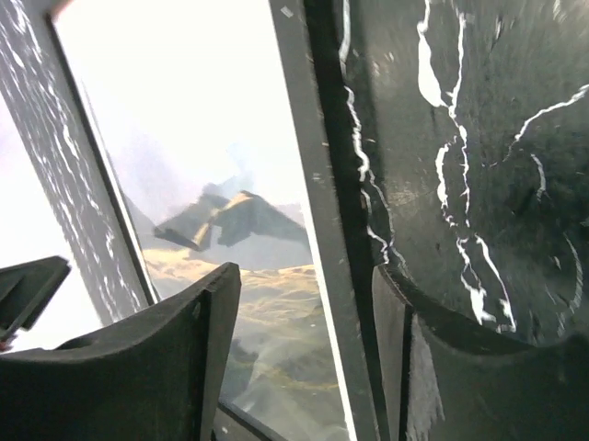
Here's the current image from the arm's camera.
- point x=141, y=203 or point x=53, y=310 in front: point x=141, y=203
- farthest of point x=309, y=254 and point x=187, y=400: point x=309, y=254
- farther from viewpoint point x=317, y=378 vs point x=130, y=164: point x=130, y=164
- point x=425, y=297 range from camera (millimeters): 103
